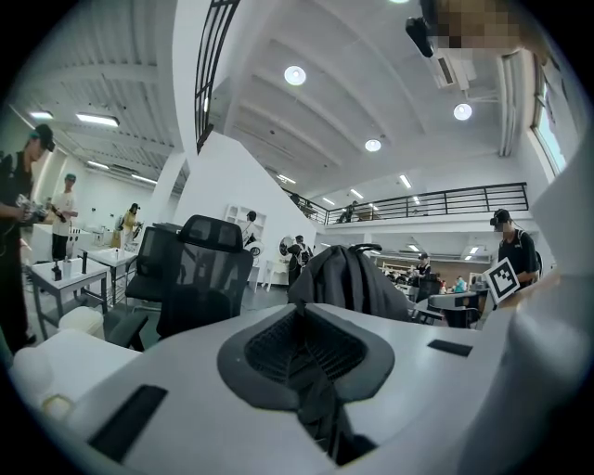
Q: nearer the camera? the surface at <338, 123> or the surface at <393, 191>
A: surface at <338, 123>
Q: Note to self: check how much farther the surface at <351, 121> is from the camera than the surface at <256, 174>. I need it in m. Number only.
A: 0.68
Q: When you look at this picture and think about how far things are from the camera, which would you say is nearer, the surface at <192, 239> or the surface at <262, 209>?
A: surface at <192, 239>
